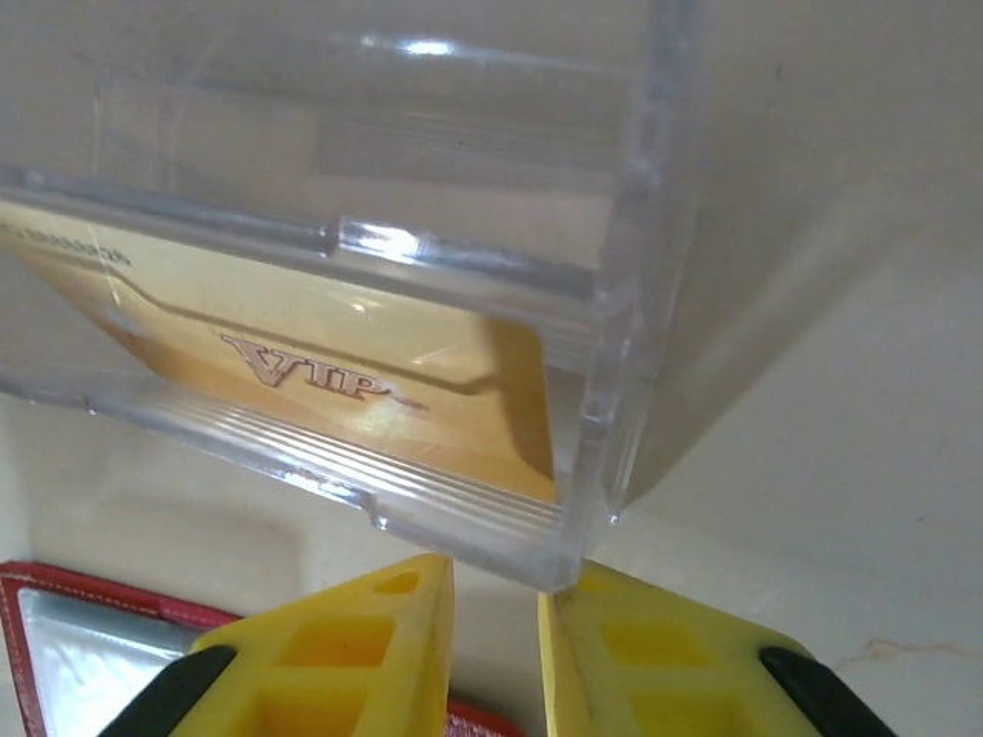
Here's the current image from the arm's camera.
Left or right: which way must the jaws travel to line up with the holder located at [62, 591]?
left

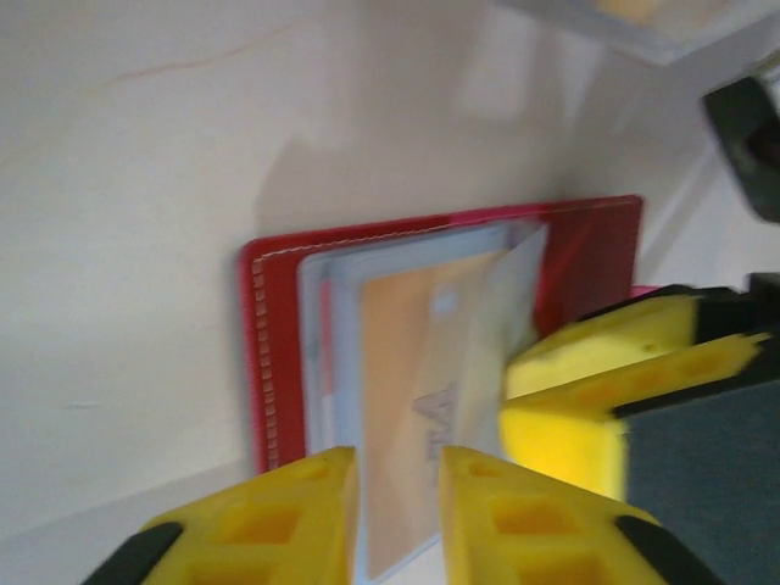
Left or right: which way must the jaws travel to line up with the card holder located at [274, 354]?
left

